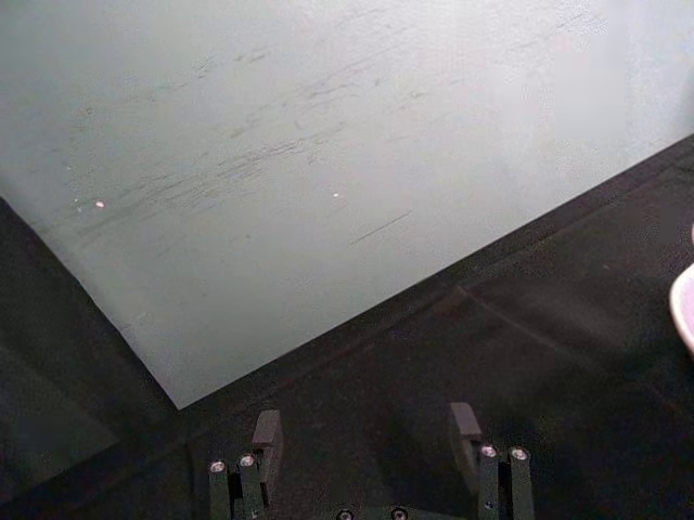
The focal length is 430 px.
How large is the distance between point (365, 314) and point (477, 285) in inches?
4.58

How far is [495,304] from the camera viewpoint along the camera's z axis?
385 mm

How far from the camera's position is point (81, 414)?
60.5cm

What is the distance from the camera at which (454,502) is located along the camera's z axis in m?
0.249

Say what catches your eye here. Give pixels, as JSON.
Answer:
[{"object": "bowl", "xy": [685, 315]}]

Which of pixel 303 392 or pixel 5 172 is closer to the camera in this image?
pixel 303 392

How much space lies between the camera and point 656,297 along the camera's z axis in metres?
0.325

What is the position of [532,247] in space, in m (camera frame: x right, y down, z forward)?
(0.189, -0.006, 0.436)

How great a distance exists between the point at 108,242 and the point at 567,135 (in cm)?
86.2

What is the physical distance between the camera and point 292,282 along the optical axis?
0.752 metres

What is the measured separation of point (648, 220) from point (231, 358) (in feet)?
2.123

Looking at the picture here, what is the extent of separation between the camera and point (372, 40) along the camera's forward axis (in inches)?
26.45

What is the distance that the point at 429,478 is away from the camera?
10.54 inches

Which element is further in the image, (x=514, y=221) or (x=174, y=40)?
(x=514, y=221)

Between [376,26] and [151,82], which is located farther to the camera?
[376,26]

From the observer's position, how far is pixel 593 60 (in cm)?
82.3

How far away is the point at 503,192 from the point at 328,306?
414 millimetres

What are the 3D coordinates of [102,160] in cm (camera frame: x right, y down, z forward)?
(-34.9, -13.1, 60.0)
